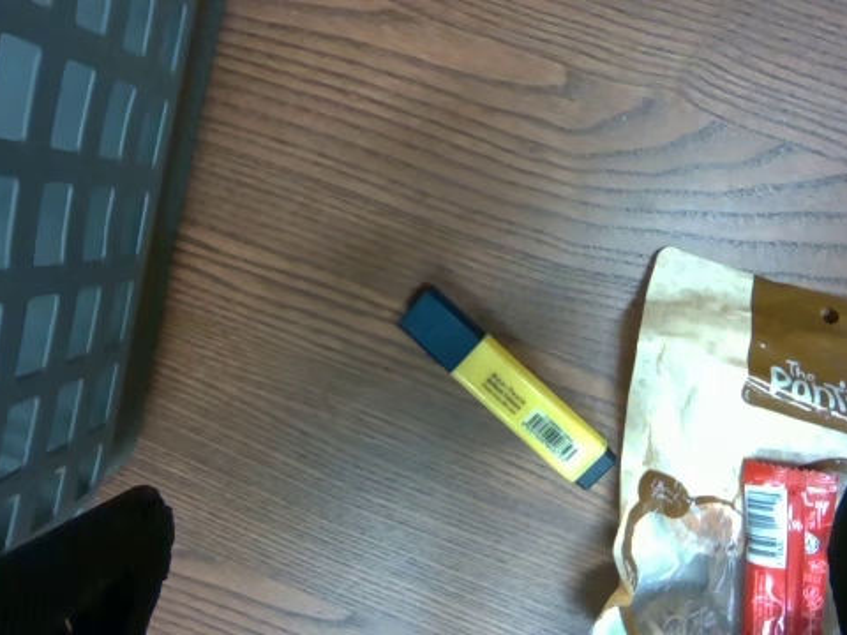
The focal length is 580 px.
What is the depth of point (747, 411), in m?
0.228
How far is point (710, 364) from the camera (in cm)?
23.1
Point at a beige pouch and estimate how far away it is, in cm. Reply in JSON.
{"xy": [826, 381], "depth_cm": 22.8}
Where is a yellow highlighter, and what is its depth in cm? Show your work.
Pixel: (505, 388)
Edge pixels: (411, 300), (602, 475)
Apparent span = √((602 - 411)² + (475 - 300)²) = 259 px
Actual span ≈ 11.6 cm
Depth = focal length × actual span / apparent span = 580 × 11.6 / 259 = 26.0 cm
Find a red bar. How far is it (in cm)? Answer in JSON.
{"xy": [784, 547], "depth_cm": 22.9}
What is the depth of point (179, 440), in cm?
28.9
